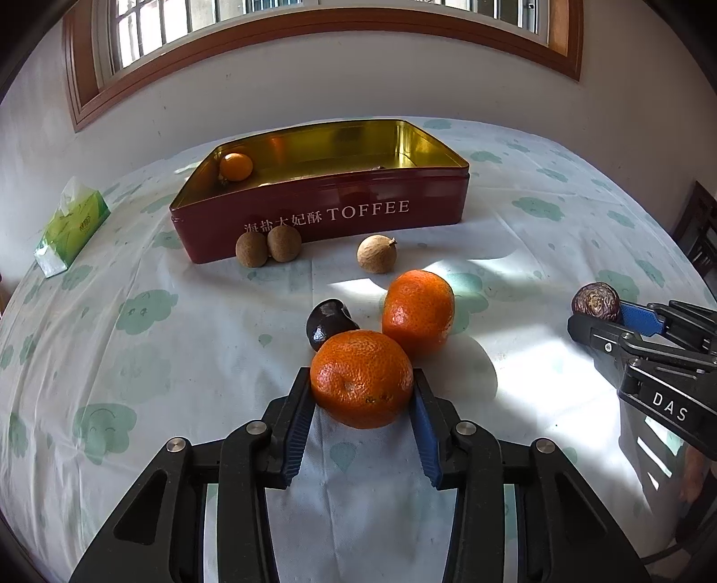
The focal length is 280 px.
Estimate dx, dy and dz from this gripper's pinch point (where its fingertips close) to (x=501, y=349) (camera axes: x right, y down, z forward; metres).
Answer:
(0.079, -0.009, 0.007)

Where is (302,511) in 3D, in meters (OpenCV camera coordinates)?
(-0.024, 0.087, 0.089)

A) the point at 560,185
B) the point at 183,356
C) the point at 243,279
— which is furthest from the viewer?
the point at 560,185

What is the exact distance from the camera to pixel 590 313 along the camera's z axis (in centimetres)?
12.9

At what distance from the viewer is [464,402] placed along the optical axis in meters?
0.120

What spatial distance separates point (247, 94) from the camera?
47.8 cm

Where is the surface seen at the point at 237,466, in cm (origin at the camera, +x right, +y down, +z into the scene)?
(-3.2, 4.2, 5.7)

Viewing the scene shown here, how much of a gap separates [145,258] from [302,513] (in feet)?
0.828

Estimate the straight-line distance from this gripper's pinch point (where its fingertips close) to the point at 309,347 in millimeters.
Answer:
31

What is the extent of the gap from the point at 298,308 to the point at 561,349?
0.163 metres

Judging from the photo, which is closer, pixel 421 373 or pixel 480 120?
pixel 421 373

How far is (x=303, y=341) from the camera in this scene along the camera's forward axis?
0.144 metres

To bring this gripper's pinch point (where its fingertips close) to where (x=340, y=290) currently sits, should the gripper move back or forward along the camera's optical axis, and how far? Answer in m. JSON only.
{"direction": "forward", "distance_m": 0.038}

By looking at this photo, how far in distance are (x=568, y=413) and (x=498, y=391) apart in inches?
1.83

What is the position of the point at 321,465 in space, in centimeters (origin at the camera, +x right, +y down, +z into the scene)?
(-1.7, 6.9, 10.3)

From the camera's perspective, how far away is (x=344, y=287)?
0.170 meters

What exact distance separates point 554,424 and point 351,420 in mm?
105

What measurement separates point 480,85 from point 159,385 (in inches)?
32.78

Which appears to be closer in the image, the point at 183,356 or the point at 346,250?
the point at 183,356

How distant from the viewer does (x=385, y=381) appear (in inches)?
3.74

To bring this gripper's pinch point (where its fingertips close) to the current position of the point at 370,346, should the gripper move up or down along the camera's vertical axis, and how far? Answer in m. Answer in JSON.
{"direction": "up", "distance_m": 0.019}

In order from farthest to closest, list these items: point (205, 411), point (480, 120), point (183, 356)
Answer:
point (480, 120) → point (183, 356) → point (205, 411)

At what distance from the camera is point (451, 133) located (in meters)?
0.410

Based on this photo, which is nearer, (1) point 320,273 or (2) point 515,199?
(1) point 320,273

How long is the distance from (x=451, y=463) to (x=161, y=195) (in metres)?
0.443

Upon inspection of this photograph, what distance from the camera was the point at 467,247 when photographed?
0.194 meters

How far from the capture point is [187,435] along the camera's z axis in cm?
10.8
